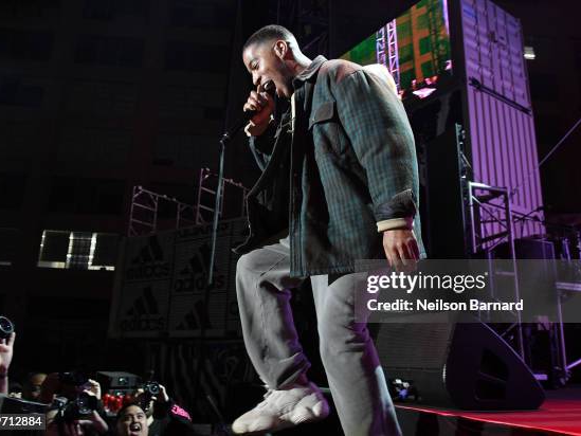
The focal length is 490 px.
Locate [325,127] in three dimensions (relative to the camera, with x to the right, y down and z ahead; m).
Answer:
(0.13, -0.35, 1.88)

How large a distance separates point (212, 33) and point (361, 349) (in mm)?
25784

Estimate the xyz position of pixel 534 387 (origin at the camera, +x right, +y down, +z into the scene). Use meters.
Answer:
(1.30, 0.90, 2.58)

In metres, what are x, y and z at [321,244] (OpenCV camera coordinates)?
(0.11, 0.10, 1.78)

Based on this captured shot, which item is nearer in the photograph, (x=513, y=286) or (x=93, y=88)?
(x=513, y=286)

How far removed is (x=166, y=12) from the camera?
25.0 meters

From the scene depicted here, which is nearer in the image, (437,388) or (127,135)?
(437,388)

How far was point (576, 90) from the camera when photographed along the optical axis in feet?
75.3

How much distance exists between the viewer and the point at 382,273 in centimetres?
176

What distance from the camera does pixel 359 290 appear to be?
5.44 ft

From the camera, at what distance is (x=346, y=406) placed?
5.15 ft

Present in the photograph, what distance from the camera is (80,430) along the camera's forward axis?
10.4ft

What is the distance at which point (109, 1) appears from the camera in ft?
81.8

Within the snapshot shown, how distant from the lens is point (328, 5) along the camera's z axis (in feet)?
37.5

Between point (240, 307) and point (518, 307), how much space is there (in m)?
4.84

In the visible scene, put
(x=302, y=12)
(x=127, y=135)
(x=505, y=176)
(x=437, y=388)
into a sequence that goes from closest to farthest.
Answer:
(x=437, y=388) → (x=505, y=176) → (x=302, y=12) → (x=127, y=135)

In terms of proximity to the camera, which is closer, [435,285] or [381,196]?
[381,196]

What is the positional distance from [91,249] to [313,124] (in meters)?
21.8

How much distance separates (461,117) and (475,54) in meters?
1.48

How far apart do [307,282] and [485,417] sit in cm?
155

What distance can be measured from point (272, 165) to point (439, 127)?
29.1 ft

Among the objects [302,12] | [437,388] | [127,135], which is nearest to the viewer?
[437,388]

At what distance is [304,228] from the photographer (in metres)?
1.83
